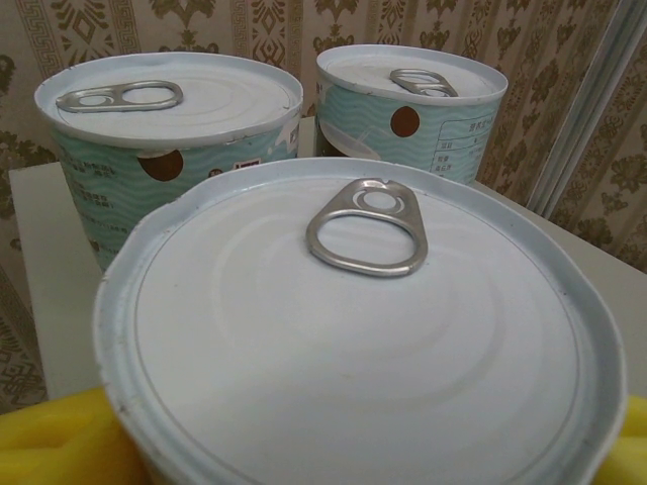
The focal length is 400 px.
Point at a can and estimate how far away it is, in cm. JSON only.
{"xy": [147, 125], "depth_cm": 9.9}
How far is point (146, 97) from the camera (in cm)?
11.6
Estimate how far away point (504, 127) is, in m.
0.636
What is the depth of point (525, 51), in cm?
55.6
